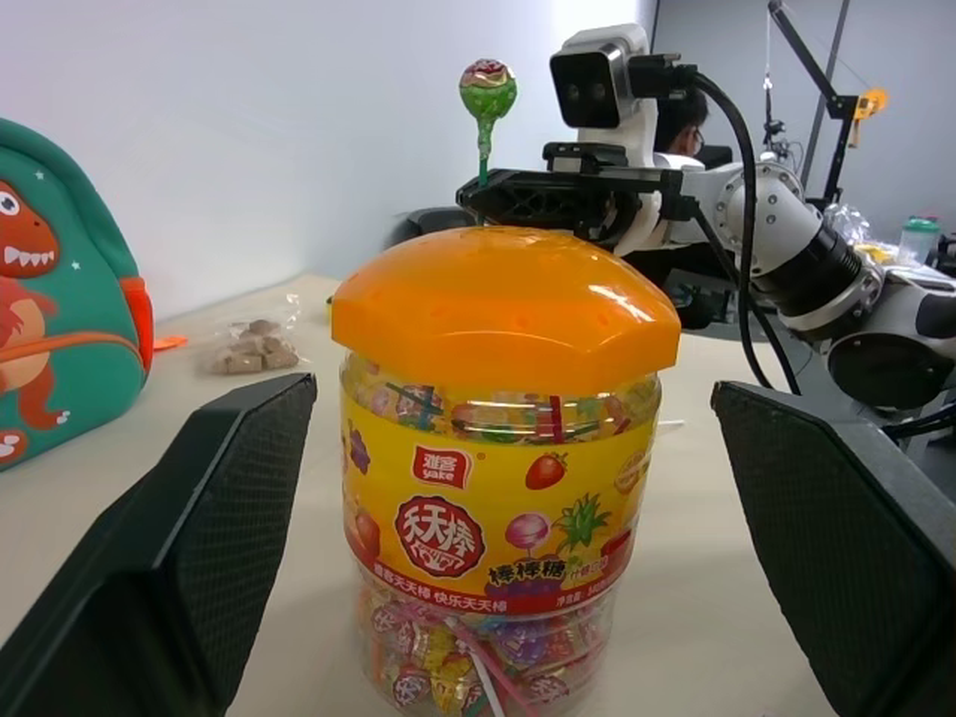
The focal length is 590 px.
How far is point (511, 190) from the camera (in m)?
0.27
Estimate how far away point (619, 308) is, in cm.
18.9
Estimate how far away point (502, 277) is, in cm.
19.2
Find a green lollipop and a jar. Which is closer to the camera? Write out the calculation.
Green lollipop: at (489, 88), depth ≈ 24.4 cm
Jar: at (510, 351), depth ≈ 17.7 cm
Depths: 17.7 < 24.4
Closer: jar
